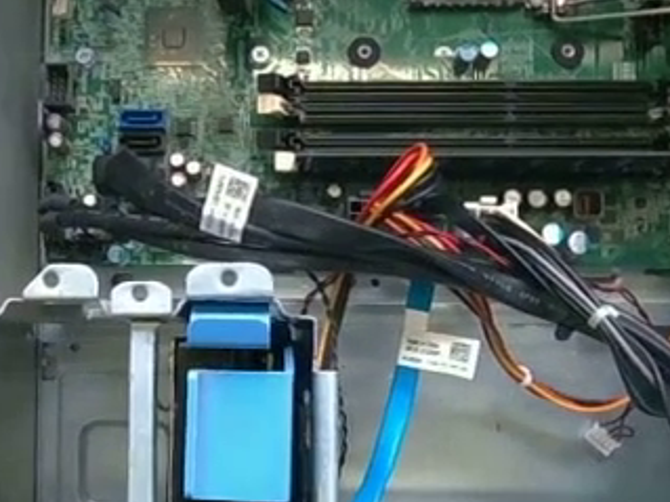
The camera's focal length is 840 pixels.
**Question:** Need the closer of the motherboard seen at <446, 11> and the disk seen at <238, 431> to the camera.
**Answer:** The closer one is the disk.

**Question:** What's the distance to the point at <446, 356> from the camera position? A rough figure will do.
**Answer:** About 269 millimeters.

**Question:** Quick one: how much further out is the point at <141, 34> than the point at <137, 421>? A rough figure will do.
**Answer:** Looks like 146 millimeters.

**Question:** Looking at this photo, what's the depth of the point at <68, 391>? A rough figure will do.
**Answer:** The camera is 311 millimeters from the point at <68, 391>.

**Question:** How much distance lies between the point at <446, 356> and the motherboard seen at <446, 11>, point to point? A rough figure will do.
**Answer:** Just about 134 millimeters.

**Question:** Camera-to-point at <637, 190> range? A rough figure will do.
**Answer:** Around 323 millimeters.

